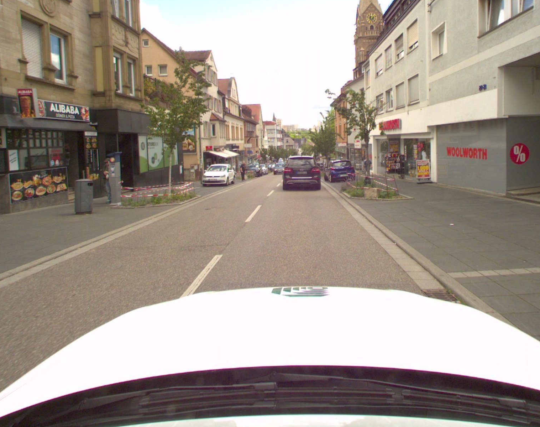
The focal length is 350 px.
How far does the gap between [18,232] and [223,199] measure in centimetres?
701

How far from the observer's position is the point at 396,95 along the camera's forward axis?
67.4 ft

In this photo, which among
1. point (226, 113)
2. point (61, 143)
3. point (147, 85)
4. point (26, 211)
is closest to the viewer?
point (26, 211)

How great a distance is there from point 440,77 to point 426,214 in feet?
28.8

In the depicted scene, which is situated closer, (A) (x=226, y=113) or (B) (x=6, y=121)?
(B) (x=6, y=121)

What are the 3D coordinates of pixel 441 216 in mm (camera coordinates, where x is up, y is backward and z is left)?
(-64, -8186, -4177)

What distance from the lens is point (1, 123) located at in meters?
10.5

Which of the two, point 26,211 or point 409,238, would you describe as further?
point 26,211

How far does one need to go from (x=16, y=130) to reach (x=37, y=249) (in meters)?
6.61

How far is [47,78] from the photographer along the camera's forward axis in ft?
40.9

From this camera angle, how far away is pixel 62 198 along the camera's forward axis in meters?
13.5

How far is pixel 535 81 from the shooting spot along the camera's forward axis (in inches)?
389

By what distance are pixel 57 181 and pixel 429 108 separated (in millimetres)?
15914

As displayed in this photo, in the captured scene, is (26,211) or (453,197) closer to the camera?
(453,197)

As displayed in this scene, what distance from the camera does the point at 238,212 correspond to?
10211mm

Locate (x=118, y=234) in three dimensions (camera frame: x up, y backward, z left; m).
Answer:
(-0.42, -8.35, 3.40)

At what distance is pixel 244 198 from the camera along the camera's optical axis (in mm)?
14047

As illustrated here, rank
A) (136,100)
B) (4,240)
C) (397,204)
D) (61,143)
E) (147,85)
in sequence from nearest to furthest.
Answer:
(4,240)
(397,204)
(61,143)
(136,100)
(147,85)

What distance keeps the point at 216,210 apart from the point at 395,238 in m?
6.09

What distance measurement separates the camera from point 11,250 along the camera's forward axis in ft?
23.1

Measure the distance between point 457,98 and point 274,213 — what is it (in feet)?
29.3

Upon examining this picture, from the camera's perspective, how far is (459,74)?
12.3 metres

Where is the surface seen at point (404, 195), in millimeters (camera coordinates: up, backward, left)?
(626, -12126, -4881)
